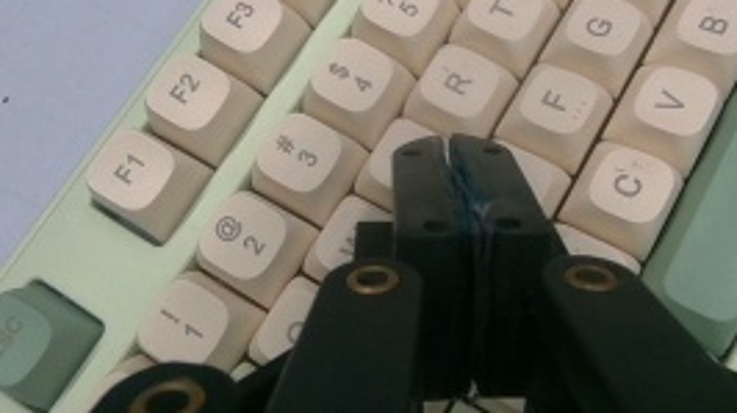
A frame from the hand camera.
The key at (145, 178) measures 2.0 cm across.
